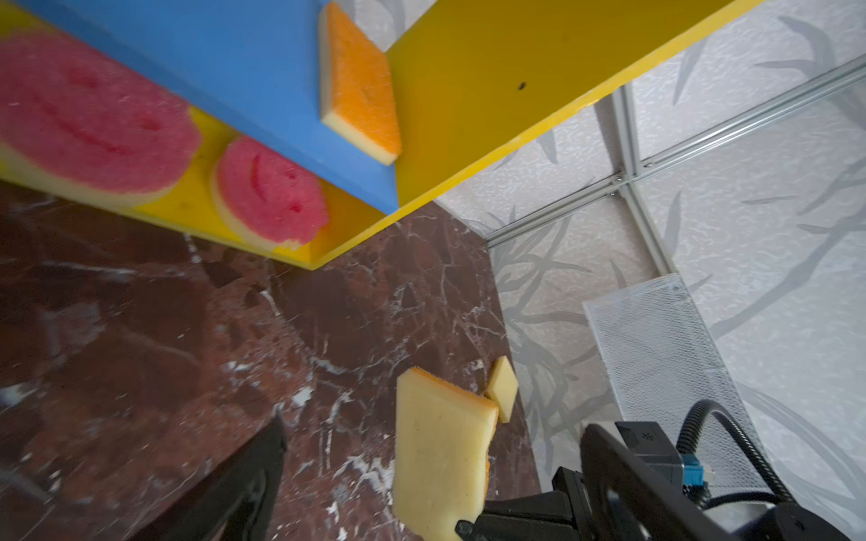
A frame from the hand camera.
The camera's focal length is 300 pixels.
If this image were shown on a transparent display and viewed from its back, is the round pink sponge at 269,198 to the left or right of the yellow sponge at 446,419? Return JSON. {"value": "right"}
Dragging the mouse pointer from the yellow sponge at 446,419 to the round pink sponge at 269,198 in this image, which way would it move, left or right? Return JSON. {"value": "left"}
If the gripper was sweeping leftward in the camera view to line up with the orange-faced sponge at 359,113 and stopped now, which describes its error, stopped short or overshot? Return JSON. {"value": "stopped short"}
